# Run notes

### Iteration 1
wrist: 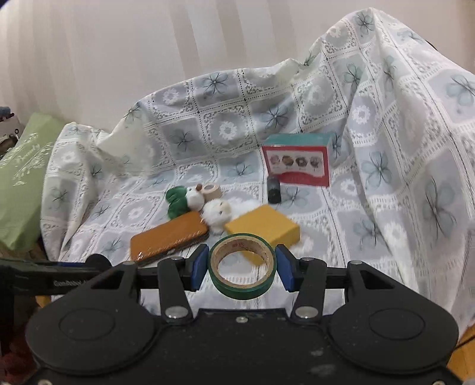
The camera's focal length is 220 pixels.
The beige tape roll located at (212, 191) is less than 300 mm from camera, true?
no
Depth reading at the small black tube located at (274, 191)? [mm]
From where the picture was taken, the small black tube located at (274, 191) is about 431 mm away.
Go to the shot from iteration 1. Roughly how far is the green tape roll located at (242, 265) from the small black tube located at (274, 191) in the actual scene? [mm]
The direct distance between the green tape roll located at (242, 265) and the small black tube located at (274, 191) works out to 173 mm.

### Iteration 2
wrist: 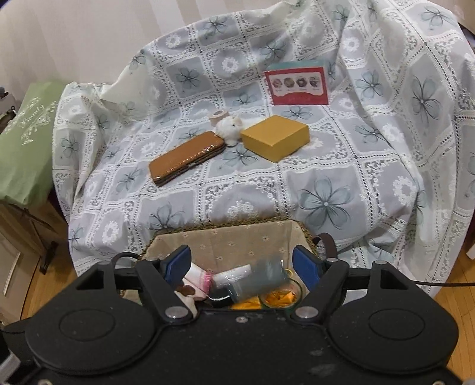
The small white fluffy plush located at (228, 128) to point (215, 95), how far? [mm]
distance from the small white fluffy plush located at (228, 128) to point (215, 95) is roughly 253 mm
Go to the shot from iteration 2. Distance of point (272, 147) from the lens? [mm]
Point (272, 147) sits 327 mm from the camera.
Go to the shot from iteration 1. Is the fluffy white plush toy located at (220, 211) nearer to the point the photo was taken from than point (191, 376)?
no
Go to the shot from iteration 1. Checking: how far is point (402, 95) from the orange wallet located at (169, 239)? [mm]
The Euclidean distance from point (402, 95) to the orange wallet located at (169, 239) measures 453 mm.
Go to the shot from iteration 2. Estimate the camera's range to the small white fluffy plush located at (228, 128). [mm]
Relative to the camera, the small white fluffy plush located at (228, 128) sits at a depth of 397 mm.
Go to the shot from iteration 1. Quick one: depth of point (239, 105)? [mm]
Point (239, 105) lies at roughly 507 mm from the camera.
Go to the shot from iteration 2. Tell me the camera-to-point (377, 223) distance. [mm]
The z-distance from the camera to point (377, 223) is 264 mm.
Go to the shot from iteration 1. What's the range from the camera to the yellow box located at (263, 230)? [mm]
The distance from the camera to the yellow box located at (263, 230) is 327 mm.
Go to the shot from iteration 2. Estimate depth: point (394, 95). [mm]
The distance between the lens and point (394, 95) is 297 mm.
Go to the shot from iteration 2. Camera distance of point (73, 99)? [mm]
From the lens, point (73, 99) is about 475 mm away.
